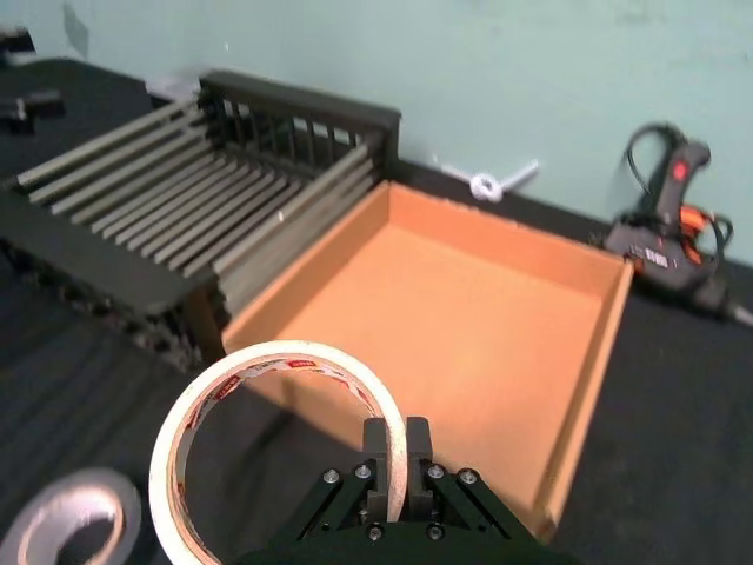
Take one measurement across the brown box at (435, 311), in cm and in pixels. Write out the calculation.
True size ≈ 20.5 cm
Endpoints: (317, 242), (594, 405)
Apparent size = √((594 - 317)² + (405 - 242)²) = 321 px
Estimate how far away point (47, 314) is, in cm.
34.1
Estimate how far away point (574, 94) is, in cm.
37.0
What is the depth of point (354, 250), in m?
0.377
